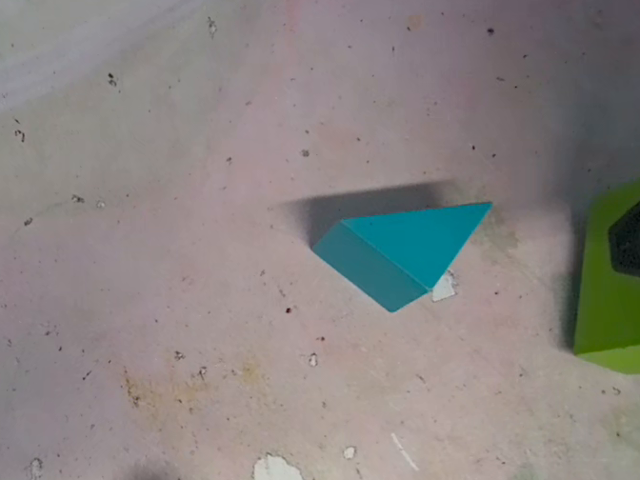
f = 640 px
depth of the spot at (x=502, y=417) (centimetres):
26.8
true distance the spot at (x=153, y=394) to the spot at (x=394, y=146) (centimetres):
13.6
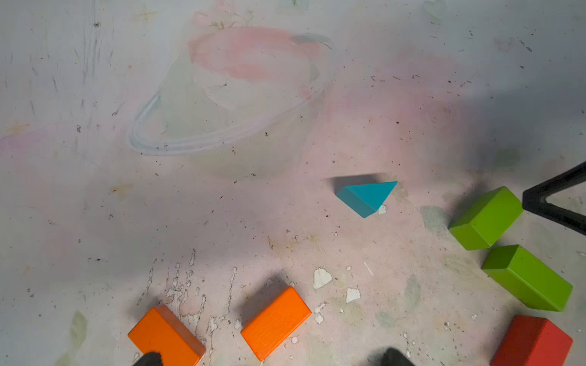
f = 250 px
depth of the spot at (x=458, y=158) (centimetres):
31.7
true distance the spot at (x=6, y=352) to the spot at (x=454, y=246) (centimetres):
45.1
